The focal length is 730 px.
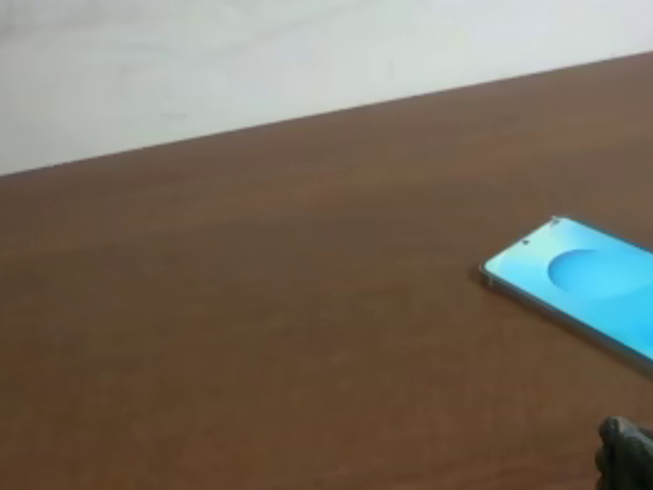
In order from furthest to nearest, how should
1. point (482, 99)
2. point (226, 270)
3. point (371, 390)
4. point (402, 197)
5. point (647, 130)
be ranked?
point (482, 99) > point (647, 130) > point (402, 197) > point (226, 270) > point (371, 390)

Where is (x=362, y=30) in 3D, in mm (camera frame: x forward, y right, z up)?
(581, 28, 174)

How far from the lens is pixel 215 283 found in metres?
0.42

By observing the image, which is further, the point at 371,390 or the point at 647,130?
the point at 647,130

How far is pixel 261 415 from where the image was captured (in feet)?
1.10

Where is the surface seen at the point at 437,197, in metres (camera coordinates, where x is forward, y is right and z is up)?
(0.476, 0.071, 0.031)

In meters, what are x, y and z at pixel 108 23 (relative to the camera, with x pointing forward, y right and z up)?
(0.546, -0.171, 0.173)

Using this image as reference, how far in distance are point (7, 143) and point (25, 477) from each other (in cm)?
35.4

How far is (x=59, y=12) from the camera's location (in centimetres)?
53.6

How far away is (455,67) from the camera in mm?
610

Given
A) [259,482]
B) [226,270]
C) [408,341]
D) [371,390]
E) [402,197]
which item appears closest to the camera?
[259,482]

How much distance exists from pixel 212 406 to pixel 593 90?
0.40m

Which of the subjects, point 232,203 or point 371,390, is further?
point 232,203

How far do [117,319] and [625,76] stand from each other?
1.434ft

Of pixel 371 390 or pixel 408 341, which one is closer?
pixel 371 390

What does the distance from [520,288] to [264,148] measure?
261 mm

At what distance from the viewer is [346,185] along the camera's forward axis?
0.50 meters

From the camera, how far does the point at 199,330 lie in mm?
391

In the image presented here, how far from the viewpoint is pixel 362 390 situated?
340 mm

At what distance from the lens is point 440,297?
390 mm

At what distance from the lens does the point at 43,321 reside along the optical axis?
41.5 cm

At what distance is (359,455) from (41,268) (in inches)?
10.44

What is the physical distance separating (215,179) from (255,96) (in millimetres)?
99
